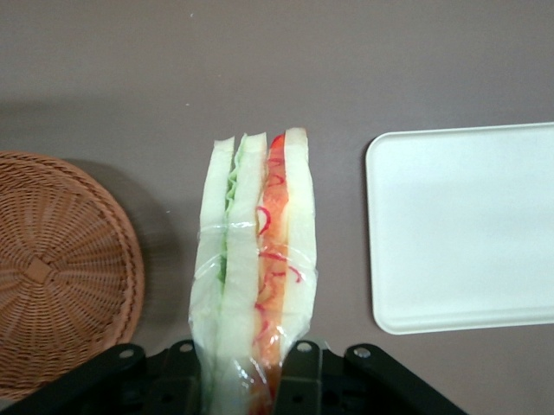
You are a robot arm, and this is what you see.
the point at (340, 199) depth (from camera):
44 cm.
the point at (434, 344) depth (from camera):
45 cm.
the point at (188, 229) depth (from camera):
44 cm.
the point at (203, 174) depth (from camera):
44 cm.
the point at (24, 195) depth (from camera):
42 cm.
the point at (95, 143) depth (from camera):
43 cm.
